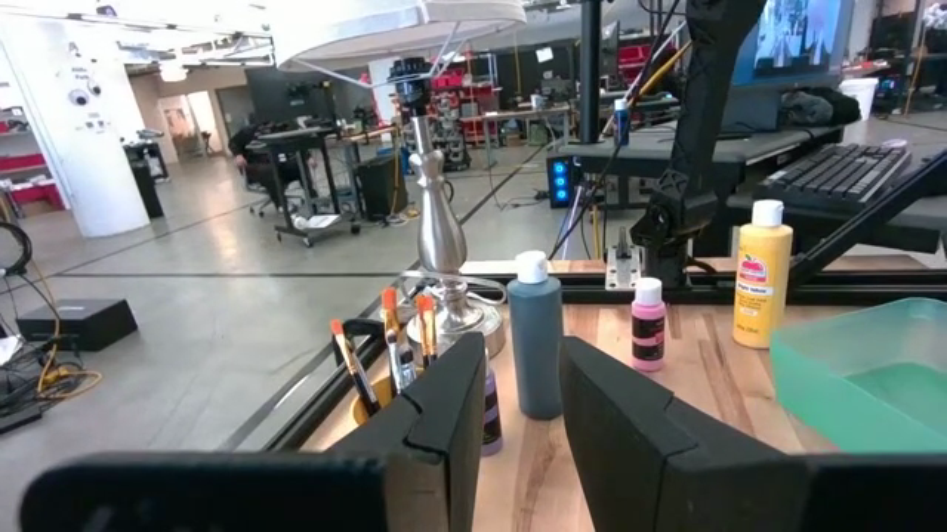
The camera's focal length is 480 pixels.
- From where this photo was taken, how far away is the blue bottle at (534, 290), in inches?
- 16.6 in.
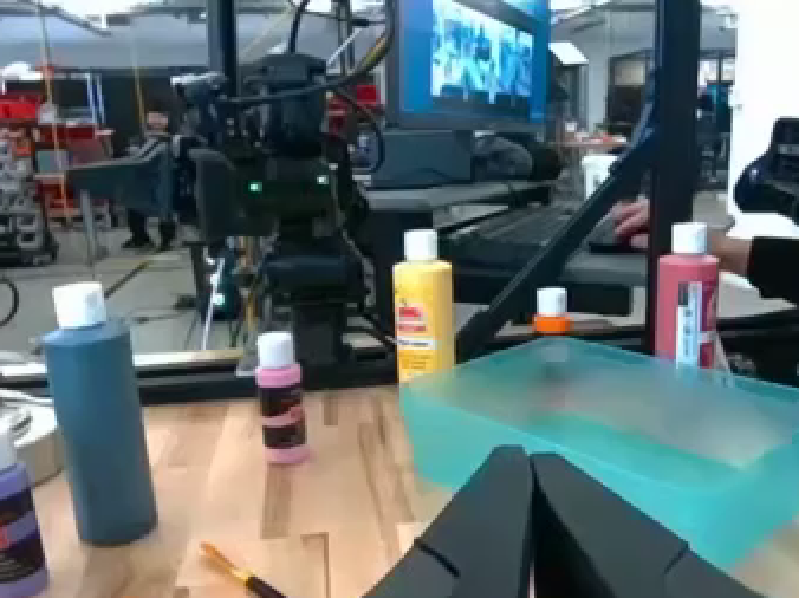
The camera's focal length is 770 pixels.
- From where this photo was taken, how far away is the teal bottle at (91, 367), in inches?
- 18.1 in.
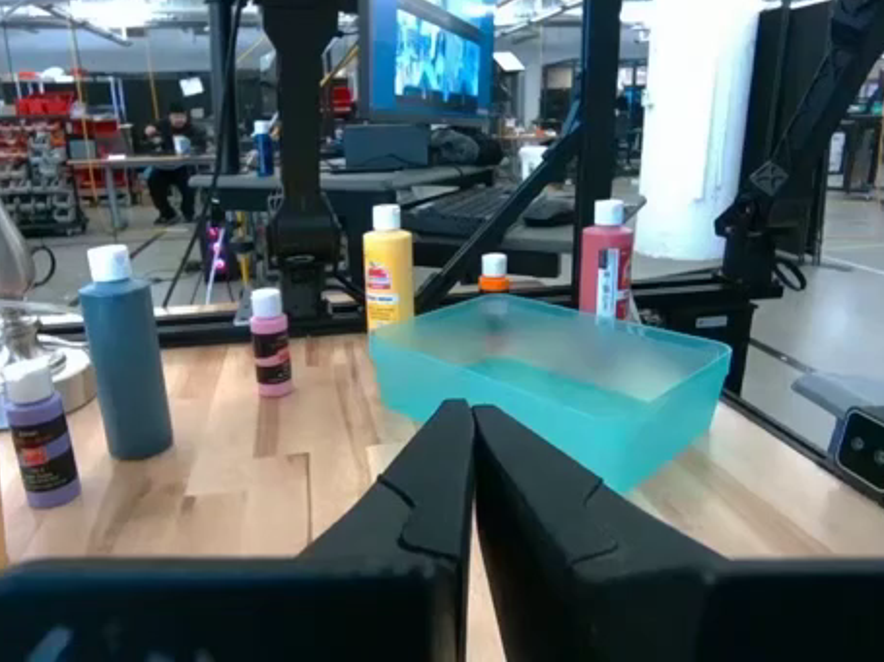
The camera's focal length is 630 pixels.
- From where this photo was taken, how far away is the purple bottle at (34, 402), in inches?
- 16.6 in.
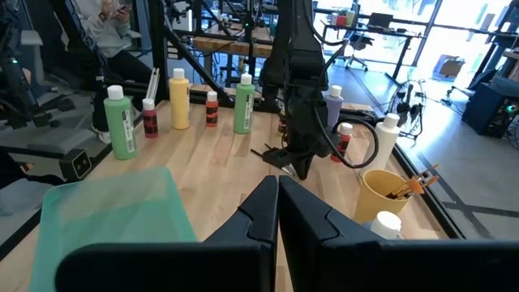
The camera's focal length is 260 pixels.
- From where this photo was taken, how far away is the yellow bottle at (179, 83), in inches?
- 26.2 in.
